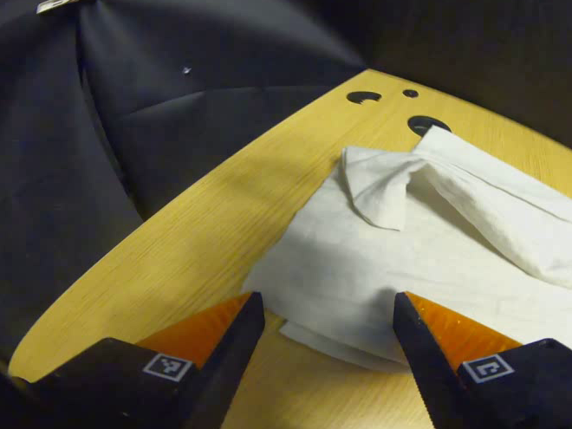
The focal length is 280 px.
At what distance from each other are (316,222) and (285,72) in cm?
36.5

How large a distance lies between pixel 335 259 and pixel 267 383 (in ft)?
0.319

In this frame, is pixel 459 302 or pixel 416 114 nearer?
pixel 459 302

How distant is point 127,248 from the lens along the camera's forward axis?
177mm

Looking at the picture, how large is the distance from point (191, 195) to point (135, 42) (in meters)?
0.373

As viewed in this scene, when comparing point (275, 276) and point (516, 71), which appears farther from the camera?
point (516, 71)

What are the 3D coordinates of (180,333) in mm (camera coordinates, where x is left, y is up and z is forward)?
(47, -58, 103)

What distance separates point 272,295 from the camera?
0.520 ft

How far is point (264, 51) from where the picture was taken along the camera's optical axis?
1.270 feet

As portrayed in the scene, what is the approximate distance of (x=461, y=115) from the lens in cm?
30.4

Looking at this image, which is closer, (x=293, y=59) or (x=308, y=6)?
(x=308, y=6)

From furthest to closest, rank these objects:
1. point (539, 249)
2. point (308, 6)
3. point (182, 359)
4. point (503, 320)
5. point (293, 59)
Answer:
1. point (293, 59)
2. point (308, 6)
3. point (539, 249)
4. point (503, 320)
5. point (182, 359)

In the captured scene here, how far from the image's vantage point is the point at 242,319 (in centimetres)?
12.0

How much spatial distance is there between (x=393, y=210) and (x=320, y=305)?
0.092 metres

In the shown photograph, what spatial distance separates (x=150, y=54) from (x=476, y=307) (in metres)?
0.562

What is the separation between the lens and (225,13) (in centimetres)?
32.4

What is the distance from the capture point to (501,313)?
0.131m

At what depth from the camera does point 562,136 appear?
24.4 centimetres

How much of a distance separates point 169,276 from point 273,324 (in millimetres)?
73

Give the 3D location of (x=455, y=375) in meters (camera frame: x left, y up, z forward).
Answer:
(-0.051, -0.063, 0.064)

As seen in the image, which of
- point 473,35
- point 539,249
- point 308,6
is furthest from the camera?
point 308,6

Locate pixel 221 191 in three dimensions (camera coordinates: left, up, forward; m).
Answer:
(0.052, 0.020, 0.217)

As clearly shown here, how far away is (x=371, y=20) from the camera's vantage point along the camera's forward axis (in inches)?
11.40
